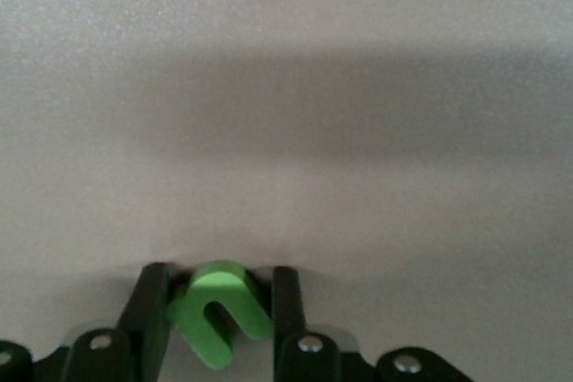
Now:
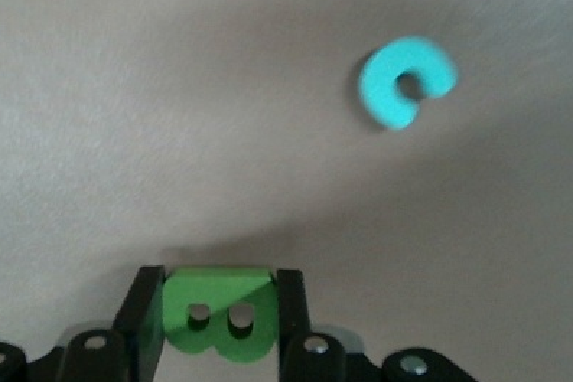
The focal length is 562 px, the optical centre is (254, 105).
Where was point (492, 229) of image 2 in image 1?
out of view
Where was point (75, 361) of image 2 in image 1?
on the gripper
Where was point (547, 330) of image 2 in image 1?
out of view
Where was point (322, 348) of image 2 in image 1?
on the gripper
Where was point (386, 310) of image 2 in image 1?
out of view
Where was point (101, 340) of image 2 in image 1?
on the gripper
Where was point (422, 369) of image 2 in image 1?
on the gripper
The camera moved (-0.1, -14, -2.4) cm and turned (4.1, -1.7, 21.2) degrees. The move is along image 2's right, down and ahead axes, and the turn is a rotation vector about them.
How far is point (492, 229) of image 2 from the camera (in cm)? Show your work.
Match in image 1: out of view, so can't triangulate
Depth ≈ 16.7 cm
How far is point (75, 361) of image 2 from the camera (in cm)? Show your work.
Match in image 1: it moves with the camera, so can't triangulate
Depth ≈ 11.1 cm
